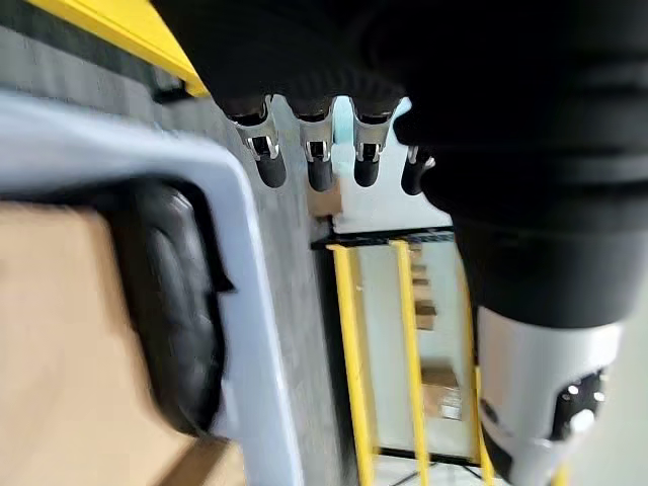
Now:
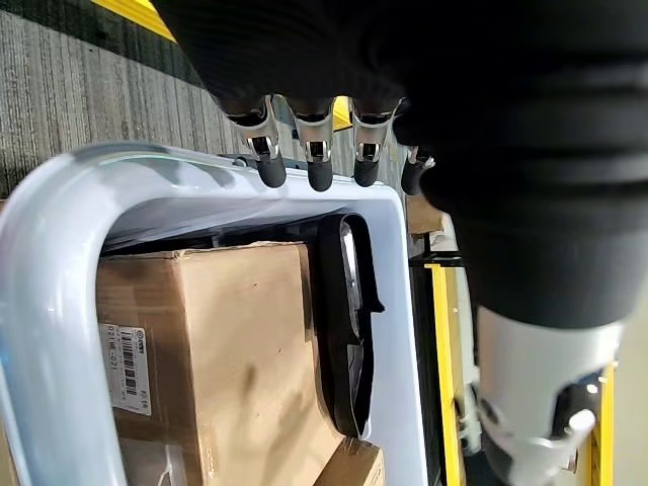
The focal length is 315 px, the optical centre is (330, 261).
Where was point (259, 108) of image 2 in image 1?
on the gripper
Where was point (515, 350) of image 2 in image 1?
on the gripper
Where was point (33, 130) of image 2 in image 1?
out of view
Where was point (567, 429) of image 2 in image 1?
on the gripper
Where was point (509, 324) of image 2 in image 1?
on the gripper
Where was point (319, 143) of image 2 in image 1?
on the gripper
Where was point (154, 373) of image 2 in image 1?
out of view
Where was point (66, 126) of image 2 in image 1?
out of view
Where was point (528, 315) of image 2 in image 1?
on the gripper
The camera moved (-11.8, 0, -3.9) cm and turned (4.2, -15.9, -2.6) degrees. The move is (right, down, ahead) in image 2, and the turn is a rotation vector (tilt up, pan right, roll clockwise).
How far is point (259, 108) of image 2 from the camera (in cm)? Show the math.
Match in image 1: it moves with the camera, so can't triangulate
Estimated depth ≈ 11.7 cm
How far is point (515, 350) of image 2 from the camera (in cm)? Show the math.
Match in image 1: it moves with the camera, so can't triangulate
Estimated depth ≈ 6.7 cm
